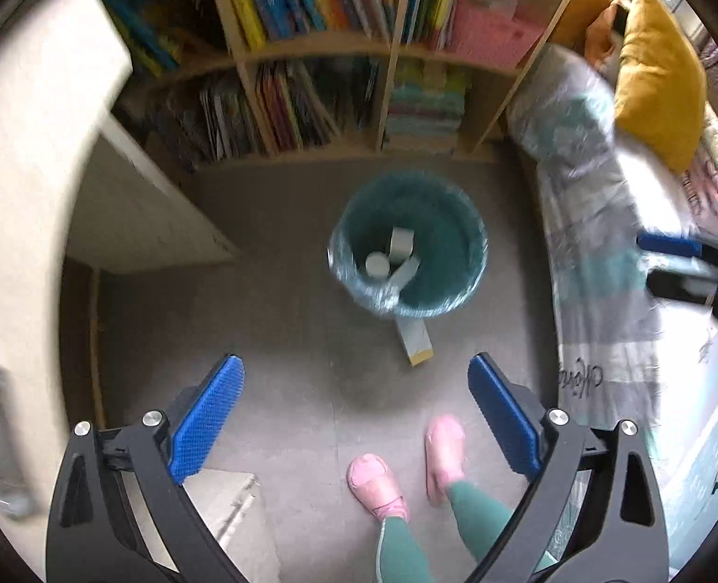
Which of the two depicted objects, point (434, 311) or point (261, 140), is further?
point (261, 140)

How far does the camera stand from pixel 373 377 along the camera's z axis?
635mm

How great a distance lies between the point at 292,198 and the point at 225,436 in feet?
2.038

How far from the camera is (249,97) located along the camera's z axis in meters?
0.460

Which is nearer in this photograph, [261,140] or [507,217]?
[261,140]

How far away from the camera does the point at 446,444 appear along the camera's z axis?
564 mm

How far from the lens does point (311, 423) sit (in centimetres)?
60.4

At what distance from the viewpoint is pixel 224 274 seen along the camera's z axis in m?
0.649

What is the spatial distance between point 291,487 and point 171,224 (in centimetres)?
63.2

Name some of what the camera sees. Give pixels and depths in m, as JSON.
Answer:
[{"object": "teal wastebasket", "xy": [453, 210], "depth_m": 0.466}]

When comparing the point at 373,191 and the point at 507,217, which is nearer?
the point at 373,191

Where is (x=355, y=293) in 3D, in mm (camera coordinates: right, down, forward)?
(-4, 2, 391)

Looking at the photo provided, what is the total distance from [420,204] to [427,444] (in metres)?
0.535

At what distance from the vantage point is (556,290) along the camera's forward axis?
0.557m

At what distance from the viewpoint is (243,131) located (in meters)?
0.583

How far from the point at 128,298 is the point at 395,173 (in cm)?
75.0

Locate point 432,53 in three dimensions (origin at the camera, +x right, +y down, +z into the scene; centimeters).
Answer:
(13.9, -44.1, 38.6)

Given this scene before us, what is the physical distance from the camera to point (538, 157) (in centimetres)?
53.9
